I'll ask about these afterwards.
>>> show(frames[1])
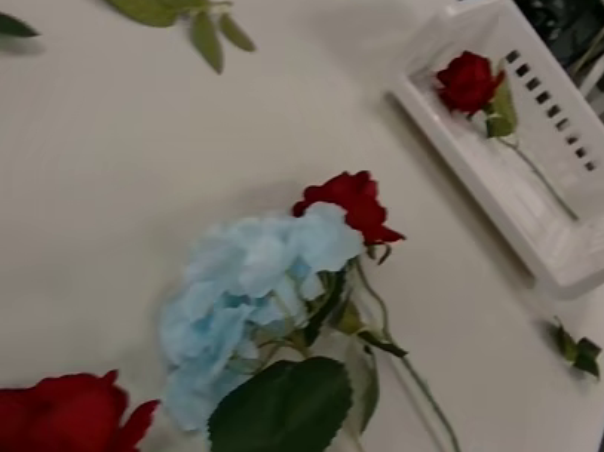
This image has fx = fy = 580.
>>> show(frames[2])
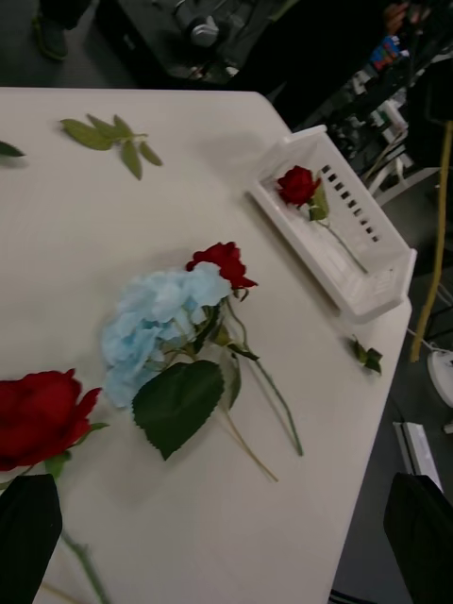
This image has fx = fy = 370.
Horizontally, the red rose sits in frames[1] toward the left.
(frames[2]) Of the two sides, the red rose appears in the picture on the left.
